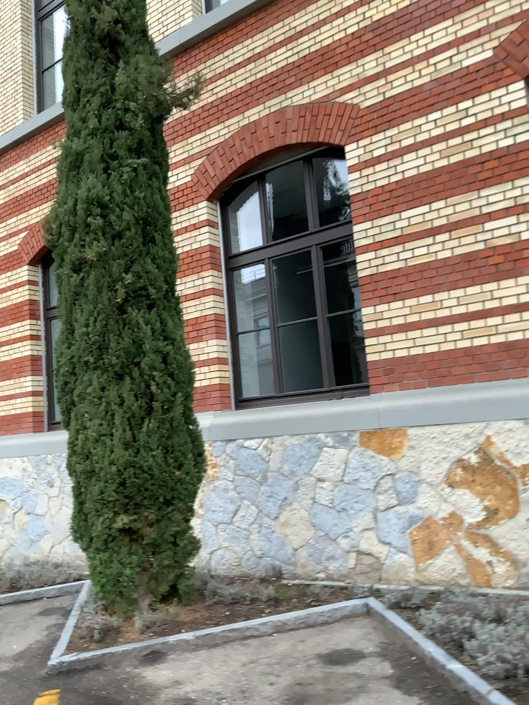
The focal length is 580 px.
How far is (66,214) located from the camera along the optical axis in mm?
4691

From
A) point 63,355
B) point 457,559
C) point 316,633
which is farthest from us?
point 63,355

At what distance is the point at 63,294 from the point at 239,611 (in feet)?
9.43

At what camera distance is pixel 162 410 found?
15.1ft

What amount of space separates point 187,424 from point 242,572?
1361 millimetres

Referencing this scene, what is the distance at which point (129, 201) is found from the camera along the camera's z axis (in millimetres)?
4715

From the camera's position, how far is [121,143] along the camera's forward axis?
4754mm

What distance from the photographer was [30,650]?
431cm

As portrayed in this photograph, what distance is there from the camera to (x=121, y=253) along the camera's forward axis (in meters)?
4.61

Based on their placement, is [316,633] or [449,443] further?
[449,443]

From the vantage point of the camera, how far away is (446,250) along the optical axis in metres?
4.89

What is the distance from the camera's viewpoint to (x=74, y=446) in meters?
4.62

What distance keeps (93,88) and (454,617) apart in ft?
15.4

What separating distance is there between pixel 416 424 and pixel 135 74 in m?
3.63

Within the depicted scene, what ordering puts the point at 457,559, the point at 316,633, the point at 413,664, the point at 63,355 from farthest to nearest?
the point at 63,355, the point at 457,559, the point at 316,633, the point at 413,664

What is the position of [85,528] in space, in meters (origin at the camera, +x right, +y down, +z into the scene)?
(-1.37, 1.42, 4.50)

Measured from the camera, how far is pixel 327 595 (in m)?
4.61

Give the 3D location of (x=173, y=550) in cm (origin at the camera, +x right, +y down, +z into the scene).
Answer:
(-71, 164, 465)

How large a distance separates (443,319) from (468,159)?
1.33 m

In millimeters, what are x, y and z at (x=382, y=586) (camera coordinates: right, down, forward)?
(918, 1854, 4484)

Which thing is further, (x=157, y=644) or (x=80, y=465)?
(x=80, y=465)

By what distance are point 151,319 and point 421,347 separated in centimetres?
227

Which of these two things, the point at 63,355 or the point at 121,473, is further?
the point at 63,355
